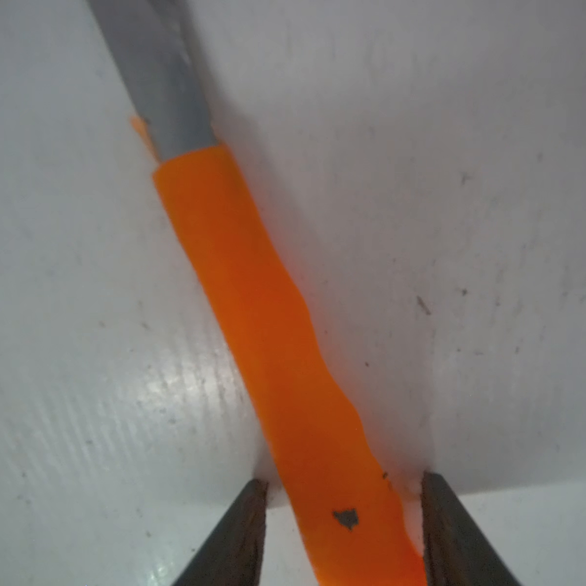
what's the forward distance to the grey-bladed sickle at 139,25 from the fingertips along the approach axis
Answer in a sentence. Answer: The remaining forward travel before the fingers are even with the grey-bladed sickle at 139,25 is 0.3 inches.
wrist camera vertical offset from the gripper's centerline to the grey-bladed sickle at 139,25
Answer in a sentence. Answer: The vertical component of the grey-bladed sickle at 139,25's offset from the gripper axis, in the wrist image, is 4.0 inches up.
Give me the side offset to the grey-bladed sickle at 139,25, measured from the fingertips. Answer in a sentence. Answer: The side-to-side move that centers the gripper on the grey-bladed sickle at 139,25 is 1.3 inches left.
